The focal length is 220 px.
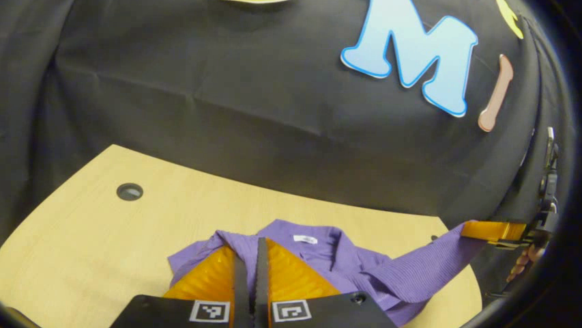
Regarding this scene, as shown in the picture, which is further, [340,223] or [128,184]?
[340,223]

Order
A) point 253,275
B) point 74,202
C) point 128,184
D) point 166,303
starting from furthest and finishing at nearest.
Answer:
point 128,184 → point 74,202 → point 253,275 → point 166,303

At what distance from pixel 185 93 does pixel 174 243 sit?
1.255ft

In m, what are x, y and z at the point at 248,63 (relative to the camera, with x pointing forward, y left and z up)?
(0.433, 0.089, 0.255)

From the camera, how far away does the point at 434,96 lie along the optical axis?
472 millimetres

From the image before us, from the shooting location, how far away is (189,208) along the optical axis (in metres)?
0.38

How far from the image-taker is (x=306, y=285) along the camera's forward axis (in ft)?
0.29

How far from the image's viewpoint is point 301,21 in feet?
1.31

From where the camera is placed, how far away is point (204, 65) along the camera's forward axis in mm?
425

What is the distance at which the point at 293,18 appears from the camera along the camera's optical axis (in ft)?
1.29

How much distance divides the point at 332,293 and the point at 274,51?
49.2 cm

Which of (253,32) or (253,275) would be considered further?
(253,32)

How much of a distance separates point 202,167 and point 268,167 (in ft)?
0.59

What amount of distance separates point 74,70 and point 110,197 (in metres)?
0.53

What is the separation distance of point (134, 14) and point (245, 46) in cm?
35.3

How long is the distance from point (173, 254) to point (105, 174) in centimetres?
26.5

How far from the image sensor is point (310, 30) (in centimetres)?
40.9

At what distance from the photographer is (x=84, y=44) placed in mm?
334

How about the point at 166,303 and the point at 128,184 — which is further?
the point at 128,184

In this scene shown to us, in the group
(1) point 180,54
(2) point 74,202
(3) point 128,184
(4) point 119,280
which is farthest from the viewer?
(1) point 180,54

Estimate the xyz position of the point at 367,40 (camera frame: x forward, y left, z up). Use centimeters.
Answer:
(42.0, -19.8, 31.9)

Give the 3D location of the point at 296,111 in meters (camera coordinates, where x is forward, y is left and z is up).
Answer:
(0.492, -0.015, 0.136)

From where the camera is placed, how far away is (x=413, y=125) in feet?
1.70
